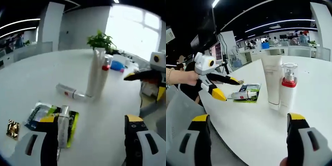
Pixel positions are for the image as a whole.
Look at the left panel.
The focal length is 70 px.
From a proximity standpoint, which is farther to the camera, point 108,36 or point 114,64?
point 108,36

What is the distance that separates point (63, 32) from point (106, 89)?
3333mm

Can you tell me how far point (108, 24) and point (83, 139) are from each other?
102.87 inches

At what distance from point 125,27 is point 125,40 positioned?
43.1 cm

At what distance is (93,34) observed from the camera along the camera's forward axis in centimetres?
208.0

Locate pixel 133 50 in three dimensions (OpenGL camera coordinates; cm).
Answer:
(143.0, 96.3, -158.4)

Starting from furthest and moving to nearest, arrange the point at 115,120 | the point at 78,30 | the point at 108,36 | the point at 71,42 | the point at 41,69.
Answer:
the point at 71,42 → the point at 78,30 → the point at 108,36 → the point at 41,69 → the point at 115,120

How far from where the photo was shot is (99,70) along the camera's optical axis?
208mm

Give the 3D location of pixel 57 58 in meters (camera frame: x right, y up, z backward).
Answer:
(-0.257, 0.243, -0.676)

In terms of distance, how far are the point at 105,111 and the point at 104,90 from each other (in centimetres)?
12.3

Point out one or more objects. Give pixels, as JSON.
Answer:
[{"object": "gold sachet", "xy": [13, 128]}]

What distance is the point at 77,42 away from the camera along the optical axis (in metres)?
2.520

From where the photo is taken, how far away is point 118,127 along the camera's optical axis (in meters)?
0.178

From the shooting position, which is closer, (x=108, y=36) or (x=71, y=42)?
(x=108, y=36)

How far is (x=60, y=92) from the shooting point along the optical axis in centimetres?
28.6

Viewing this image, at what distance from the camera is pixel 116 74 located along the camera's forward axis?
522 millimetres

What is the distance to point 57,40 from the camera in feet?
7.718

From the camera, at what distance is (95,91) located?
0.802 ft
